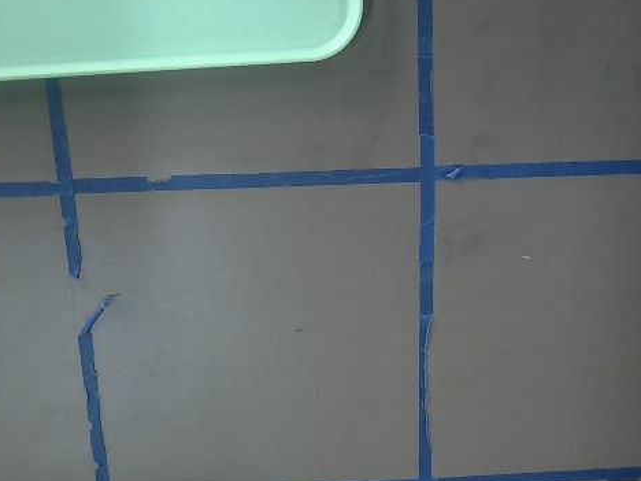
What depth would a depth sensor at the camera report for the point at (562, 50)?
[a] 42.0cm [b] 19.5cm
[a]
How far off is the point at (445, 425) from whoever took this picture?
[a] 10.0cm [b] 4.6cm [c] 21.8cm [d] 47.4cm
[d]
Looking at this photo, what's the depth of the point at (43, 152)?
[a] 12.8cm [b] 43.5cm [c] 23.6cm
[b]
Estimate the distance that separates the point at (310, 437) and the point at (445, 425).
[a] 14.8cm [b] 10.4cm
[b]
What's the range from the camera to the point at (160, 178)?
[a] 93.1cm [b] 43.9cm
[b]
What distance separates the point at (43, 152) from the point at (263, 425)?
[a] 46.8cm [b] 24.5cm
[b]
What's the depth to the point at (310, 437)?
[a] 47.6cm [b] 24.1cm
[a]
